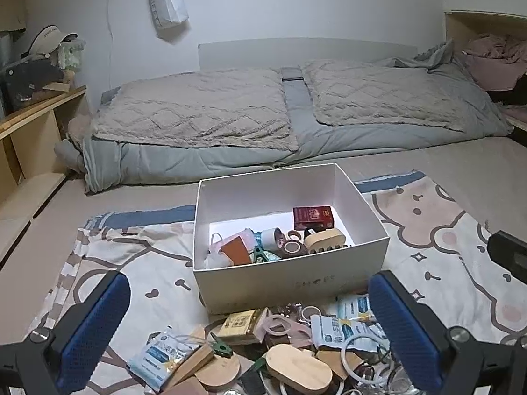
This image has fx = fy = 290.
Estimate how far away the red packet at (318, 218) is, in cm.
63.8
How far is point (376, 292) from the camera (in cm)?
10.0
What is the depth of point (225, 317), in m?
0.445
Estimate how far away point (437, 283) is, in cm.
42.2
